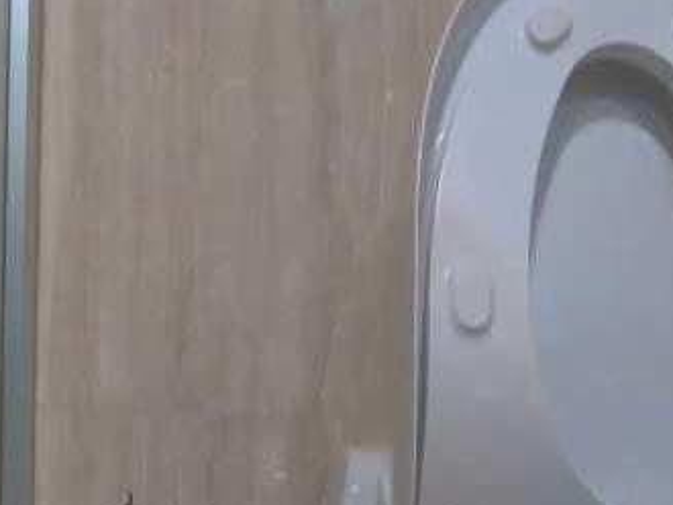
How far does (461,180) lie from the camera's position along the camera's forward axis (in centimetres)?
56.0

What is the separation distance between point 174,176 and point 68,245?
137mm

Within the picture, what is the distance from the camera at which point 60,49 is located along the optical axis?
77.0 centimetres

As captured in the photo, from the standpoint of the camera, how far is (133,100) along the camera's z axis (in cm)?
78.0

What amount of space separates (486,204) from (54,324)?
48.7cm

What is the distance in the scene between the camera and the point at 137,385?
2.421ft

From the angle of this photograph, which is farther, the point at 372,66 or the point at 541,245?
the point at 372,66

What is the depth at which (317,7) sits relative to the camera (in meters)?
0.84

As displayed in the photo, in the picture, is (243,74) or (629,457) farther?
(243,74)

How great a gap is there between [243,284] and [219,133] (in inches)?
5.50

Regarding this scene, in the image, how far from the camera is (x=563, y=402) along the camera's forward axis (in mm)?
574

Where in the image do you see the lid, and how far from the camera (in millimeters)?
(641, 341), 599 millimeters

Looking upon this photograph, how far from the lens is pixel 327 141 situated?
82.0 centimetres

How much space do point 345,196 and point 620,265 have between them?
32.2cm

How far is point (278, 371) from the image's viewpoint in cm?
78.0

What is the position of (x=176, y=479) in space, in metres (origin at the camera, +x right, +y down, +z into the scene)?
(-0.186, 0.197, 0.733)

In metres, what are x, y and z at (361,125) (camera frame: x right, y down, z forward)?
(0.027, -0.114, 0.831)
